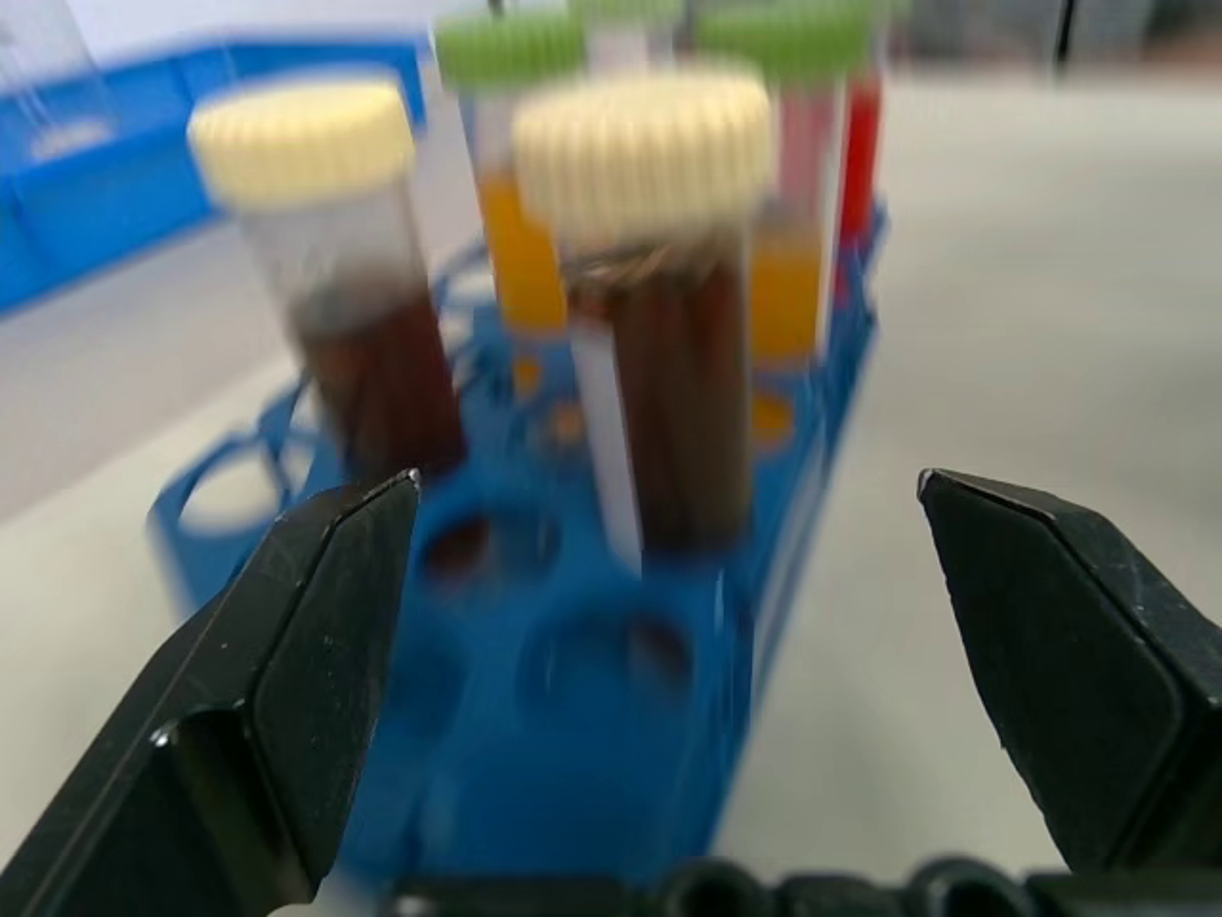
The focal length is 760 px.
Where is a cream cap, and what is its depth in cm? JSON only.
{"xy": [319, 138], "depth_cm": 11.4}
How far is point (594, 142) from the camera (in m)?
0.094
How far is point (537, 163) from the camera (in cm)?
9.9
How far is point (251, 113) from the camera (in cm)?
11.7
